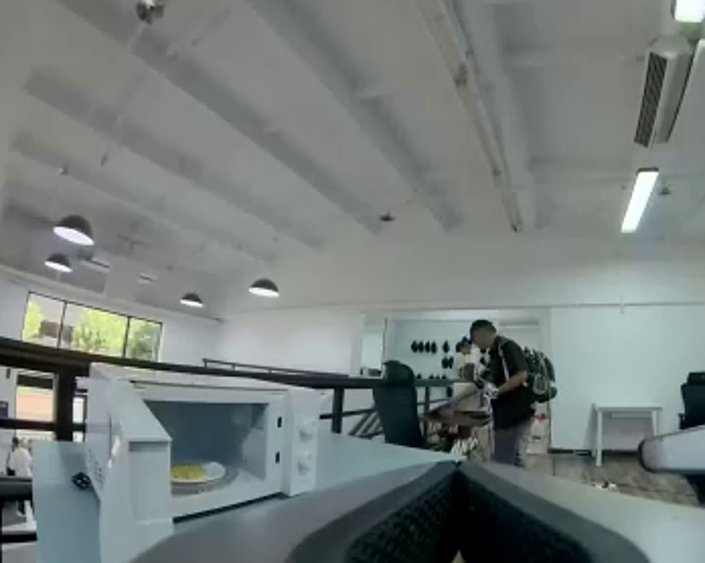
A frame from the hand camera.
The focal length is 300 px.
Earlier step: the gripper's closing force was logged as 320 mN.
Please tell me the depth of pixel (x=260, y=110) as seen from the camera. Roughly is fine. 11 feet.
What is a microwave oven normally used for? Heating food
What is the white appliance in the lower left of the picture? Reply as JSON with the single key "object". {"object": "microwave oven"}
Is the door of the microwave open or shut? The microwave door is open.
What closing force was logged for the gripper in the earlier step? 320 mN
